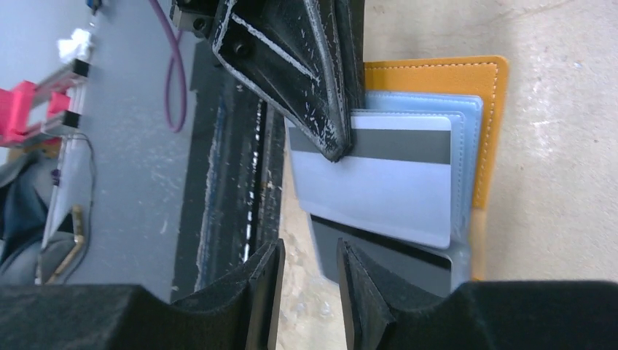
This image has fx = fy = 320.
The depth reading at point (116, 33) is 0.587 m.
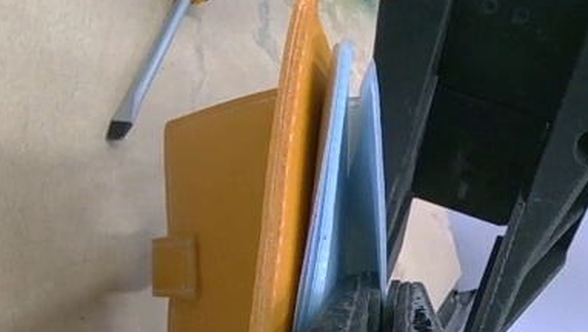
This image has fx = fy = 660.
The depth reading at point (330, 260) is 0.123 m.
